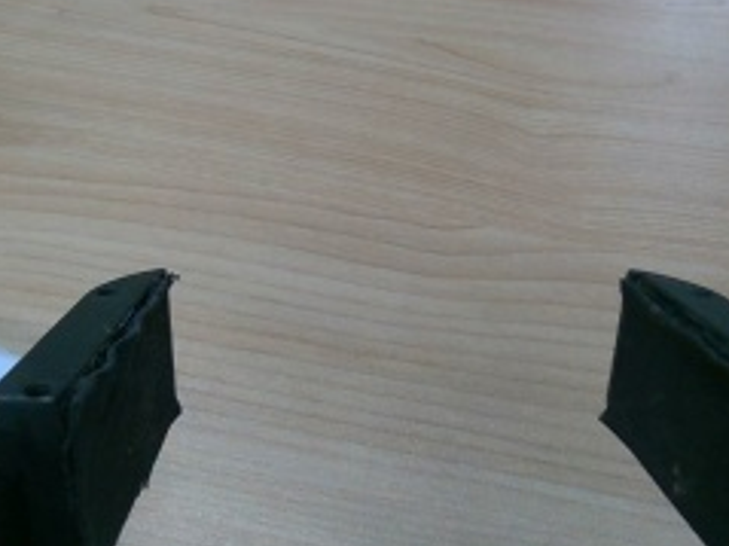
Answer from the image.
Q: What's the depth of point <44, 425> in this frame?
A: 63 mm
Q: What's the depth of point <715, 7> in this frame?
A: 285 mm
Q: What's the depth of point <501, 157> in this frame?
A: 224 mm
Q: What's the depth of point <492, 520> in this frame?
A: 150 mm
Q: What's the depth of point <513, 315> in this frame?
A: 184 mm
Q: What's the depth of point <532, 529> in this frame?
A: 149 mm
